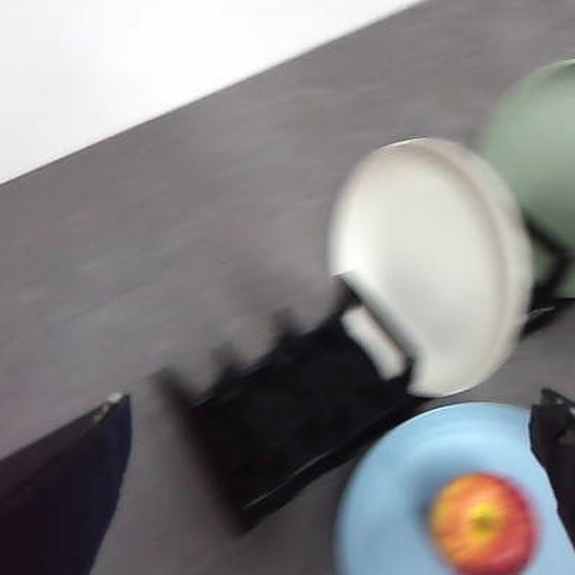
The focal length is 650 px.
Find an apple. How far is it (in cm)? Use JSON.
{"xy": [484, 528], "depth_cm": 43.0}
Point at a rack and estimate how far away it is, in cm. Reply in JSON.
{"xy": [295, 418], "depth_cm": 54.0}
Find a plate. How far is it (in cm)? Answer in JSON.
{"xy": [388, 548], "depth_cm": 48.6}
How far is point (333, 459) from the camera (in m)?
0.522
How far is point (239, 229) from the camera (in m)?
0.712
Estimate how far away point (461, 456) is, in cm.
51.6
